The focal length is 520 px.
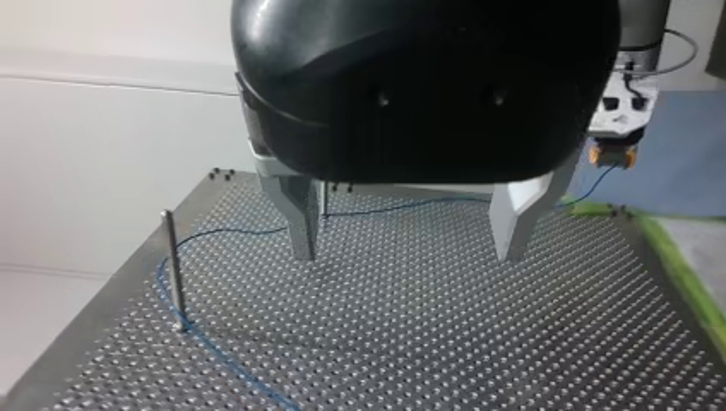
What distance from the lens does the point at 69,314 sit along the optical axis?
5.294 ft

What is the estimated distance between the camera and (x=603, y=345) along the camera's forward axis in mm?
645

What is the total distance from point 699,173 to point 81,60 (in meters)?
1.698

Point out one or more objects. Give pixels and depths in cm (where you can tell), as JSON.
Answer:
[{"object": "cable", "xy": [214, 351]}, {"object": "upright post", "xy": [173, 269], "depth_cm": 58.3}]

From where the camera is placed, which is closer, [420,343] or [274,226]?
[420,343]

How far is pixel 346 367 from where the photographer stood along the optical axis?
1.917 feet

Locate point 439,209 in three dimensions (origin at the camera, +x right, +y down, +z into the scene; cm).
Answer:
(12.9, -2.2, 95.1)

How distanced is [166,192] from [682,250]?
4.447 feet

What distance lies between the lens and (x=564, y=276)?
0.779 m

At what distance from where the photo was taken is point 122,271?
2.357 feet

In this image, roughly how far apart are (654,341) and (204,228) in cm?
66.3

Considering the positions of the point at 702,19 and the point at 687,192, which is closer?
the point at 687,192

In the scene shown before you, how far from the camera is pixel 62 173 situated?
5.248 feet

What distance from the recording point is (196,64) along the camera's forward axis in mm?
1613

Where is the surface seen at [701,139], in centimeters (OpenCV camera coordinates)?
(75.5, -18.7, 118.6)

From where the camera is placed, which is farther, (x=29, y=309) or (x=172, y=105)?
(x=29, y=309)

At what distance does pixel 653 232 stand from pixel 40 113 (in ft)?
5.256

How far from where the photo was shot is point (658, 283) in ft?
2.556
